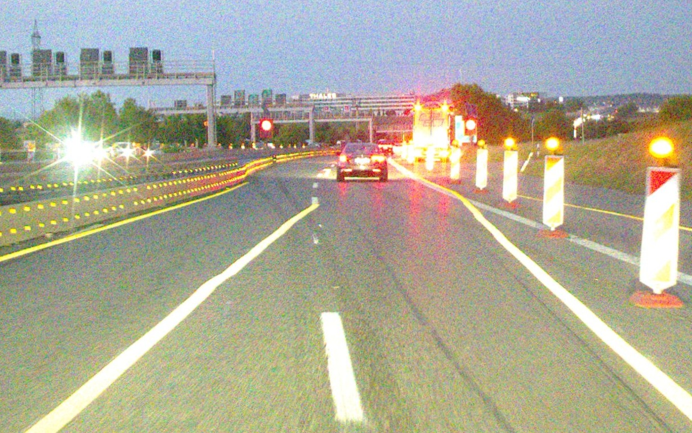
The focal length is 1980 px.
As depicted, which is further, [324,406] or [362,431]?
[324,406]

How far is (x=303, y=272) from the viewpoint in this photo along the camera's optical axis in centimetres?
2189

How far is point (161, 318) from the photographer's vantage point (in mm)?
16293

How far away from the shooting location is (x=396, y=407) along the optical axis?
11.1 metres

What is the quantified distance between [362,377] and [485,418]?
1.93 metres

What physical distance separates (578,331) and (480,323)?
0.91m

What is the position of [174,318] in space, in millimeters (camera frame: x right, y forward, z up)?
(-1411, 16362, -839)

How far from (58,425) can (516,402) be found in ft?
8.78

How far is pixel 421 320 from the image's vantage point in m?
16.2

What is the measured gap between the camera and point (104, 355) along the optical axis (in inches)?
533

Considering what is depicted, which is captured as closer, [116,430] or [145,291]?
[116,430]

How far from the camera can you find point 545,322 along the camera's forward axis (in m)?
16.2

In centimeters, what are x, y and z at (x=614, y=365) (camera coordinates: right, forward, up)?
(177, 1304, -98)

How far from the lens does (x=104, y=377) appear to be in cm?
1226

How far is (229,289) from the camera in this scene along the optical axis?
62.8ft

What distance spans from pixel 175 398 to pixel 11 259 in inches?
497

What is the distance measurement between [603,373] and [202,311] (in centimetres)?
520

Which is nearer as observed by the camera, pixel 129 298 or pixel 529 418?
pixel 529 418

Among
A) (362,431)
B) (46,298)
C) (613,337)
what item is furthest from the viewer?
(46,298)

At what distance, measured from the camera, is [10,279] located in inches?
803

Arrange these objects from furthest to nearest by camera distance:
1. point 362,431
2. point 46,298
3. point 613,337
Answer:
point 46,298 → point 613,337 → point 362,431

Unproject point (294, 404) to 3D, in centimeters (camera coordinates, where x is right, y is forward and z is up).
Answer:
(-29, 1112, -105)

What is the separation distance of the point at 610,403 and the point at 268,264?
1220 centimetres
